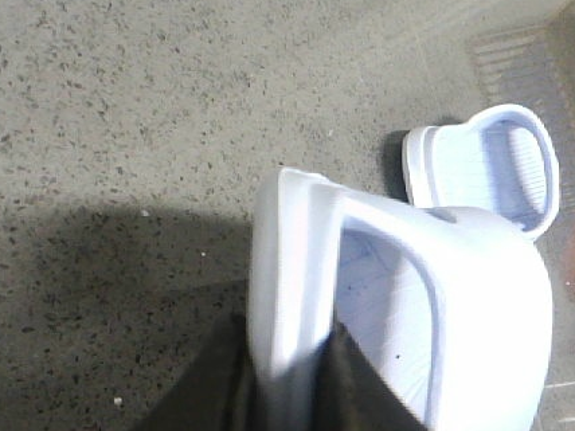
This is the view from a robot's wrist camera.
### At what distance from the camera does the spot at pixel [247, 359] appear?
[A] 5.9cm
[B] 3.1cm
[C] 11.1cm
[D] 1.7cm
C

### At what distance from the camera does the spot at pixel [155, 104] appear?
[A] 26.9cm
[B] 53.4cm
A

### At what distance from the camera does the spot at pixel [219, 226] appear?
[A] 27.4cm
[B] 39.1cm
A

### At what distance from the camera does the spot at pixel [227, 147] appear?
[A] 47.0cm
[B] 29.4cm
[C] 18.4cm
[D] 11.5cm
B

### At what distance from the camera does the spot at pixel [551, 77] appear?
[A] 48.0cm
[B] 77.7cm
B

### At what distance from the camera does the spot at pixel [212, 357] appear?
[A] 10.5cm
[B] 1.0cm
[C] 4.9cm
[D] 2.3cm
A

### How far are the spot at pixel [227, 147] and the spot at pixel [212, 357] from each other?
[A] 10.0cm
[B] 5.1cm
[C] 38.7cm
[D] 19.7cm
D

